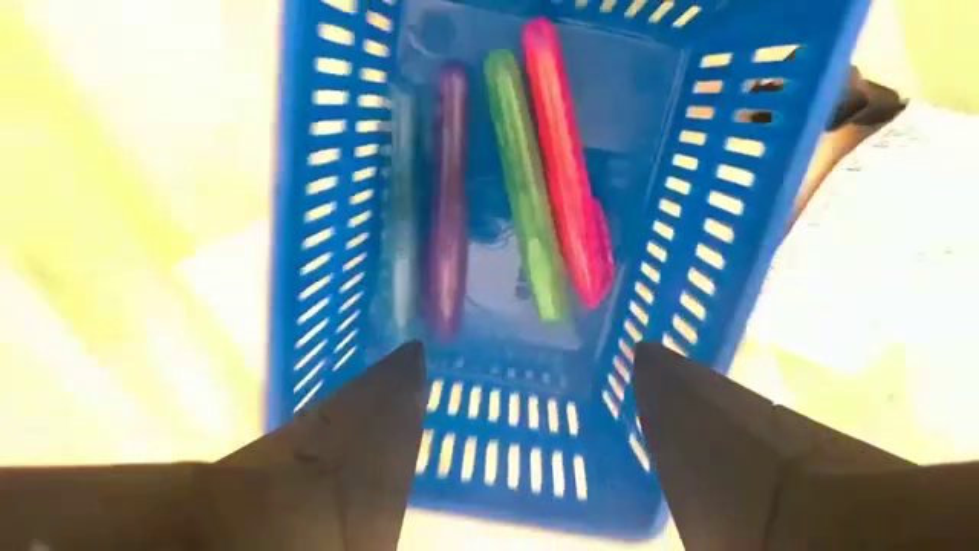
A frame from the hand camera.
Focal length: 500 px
How far ahead of your fingertips is the green marker at <520, 182>, counting only the way the gripper faces? Report lengths in centimetres. Answer in JSON.
=> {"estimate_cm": 6.3}
What three-part shift, in the hand's frame, reaches the pink marker at <566, 169>? Report lengths in centimetres. Answer in JSON. Positive means right and down and forward.
=> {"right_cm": 1.5, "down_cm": -3.4, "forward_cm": 6.0}
In the wrist camera image, what side-to-side and up-down translation aligns the tool tip with the blue bin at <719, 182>? Report lengths in centimetres. Answer in JSON. Use signs: + is right and down.
=> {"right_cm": 5.1, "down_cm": -3.4}
Relative to my fingertips, how far to the side is the purple marker at <445, 199>? Report lengths in centimetres. Answer in JSON. Count right as positive.
=> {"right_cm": -2.3}
How far should I advance the hand so its fingertips are level with the blue bin? Report lengths in centimetres. Answer in JSON.
=> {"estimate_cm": 3.4}
In the tool frame, what's the up-or-down component of the offset to the green marker at <520, 182> from the tool axis? Report lengths in centimetres. Answer in JSON. Use signs: + is down.
=> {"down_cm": -2.9}
